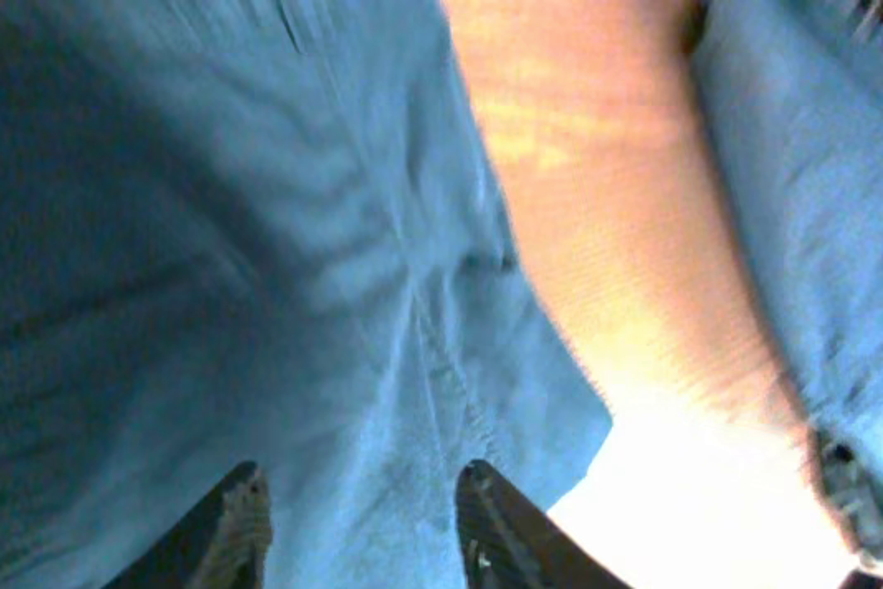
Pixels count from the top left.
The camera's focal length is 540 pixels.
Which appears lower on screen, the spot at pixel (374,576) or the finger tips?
The spot at pixel (374,576) is lower in the photo.
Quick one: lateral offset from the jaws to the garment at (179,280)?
About 2.2 in left.
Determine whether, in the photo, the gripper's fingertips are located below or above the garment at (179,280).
In the photo, the gripper's fingertips are below the garment at (179,280).
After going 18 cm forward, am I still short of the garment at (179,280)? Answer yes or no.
No
